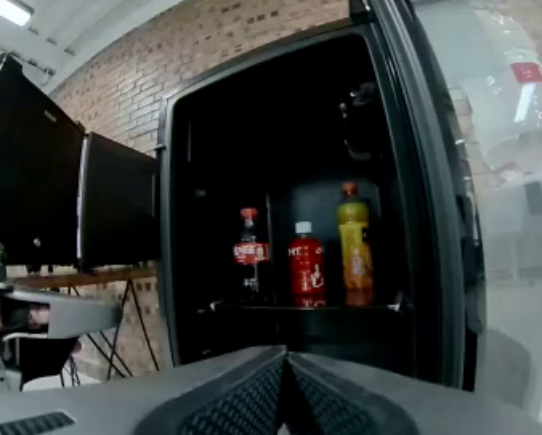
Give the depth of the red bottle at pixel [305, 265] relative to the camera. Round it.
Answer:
45cm
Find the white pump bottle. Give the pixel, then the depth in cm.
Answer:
white pump bottle not visible
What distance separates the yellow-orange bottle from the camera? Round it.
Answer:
45cm
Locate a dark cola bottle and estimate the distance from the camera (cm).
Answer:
[249, 256], 45cm
